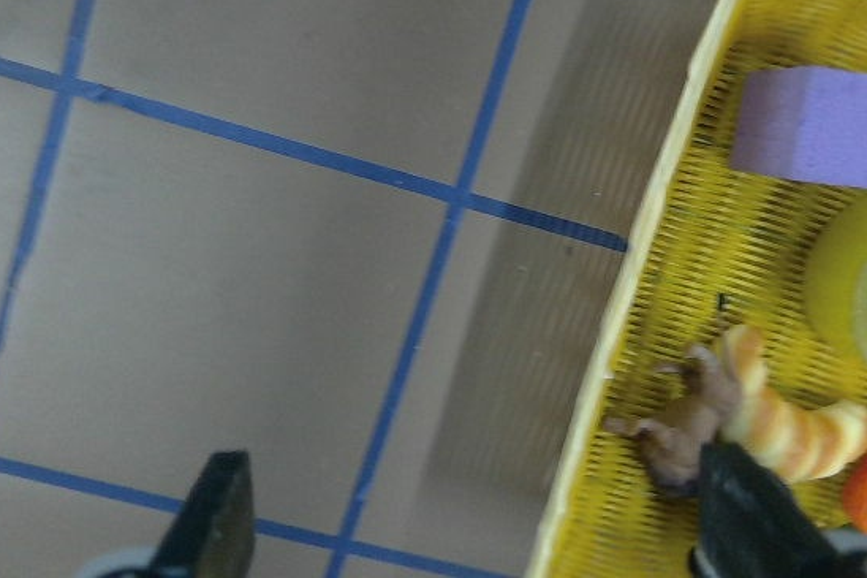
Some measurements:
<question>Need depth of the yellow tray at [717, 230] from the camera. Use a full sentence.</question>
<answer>The yellow tray lies at roughly 45.6 cm from the camera.</answer>
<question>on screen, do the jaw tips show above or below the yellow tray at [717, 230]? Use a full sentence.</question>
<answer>The jaw tips appear below the yellow tray at [717, 230] in the image.</answer>
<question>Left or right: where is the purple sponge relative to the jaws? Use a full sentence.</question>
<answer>To bring the tool in line with the purple sponge, nudge it right.</answer>
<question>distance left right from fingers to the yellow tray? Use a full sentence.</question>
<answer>The side offset from the fingertips to the yellow tray works out to 17.2 cm right.</answer>
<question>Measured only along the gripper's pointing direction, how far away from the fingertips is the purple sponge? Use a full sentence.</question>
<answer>Measured along the approach axis, the fingertips are short of the purple sponge by 23.1 cm.</answer>
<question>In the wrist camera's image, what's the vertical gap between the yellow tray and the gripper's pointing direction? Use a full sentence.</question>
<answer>The TCP, moving up or down in the tool frame to center on the yellow tray, needs to go 0.8 cm up.</answer>
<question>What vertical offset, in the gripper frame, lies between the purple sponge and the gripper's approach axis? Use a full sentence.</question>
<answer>To line the gripper up with the purple sponge in its own frame, it must move 7.3 cm up.</answer>
